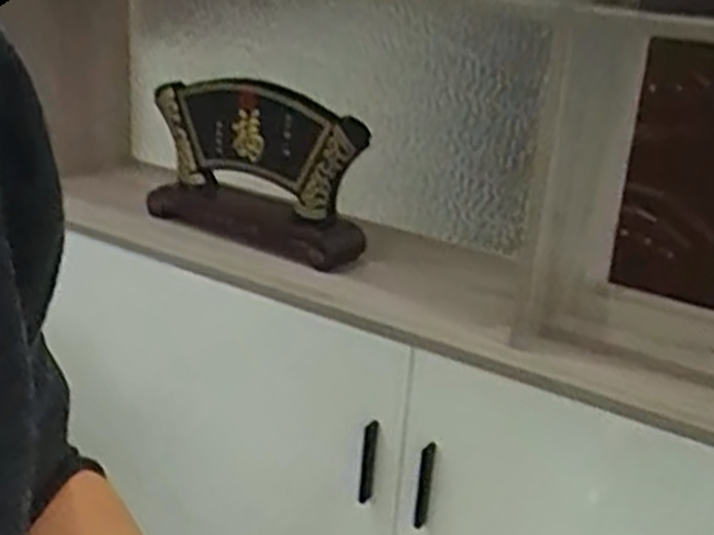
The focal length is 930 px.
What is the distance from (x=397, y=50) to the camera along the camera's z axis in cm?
130.2

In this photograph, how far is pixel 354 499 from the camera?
3.762ft

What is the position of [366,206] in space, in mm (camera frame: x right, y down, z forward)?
(15, -92, 1393)

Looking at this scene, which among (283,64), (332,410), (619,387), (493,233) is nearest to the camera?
(619,387)

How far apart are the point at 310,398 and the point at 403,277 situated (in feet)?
0.715

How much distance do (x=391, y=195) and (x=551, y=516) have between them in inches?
21.31

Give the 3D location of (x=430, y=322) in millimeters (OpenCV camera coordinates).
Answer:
(86, 65, 1087)

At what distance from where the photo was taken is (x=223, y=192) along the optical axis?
1.282m

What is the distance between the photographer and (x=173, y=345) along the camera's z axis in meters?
1.294

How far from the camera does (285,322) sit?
3.876 feet

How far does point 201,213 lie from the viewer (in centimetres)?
128.1

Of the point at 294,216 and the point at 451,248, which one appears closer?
the point at 294,216

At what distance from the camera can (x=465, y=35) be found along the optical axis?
121.5 cm

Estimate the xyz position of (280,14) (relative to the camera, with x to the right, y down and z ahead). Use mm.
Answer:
(-115, -382, 1393)

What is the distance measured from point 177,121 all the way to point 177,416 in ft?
1.368

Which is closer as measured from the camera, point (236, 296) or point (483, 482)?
point (483, 482)

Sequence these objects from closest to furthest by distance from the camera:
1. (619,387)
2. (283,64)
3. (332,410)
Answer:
(619,387), (332,410), (283,64)

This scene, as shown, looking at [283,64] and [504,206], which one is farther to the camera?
[283,64]

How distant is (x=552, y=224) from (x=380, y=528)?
1.423ft

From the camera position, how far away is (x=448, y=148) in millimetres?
1286

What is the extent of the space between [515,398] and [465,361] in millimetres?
66

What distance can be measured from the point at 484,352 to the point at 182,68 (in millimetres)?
751

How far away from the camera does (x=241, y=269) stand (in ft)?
4.069
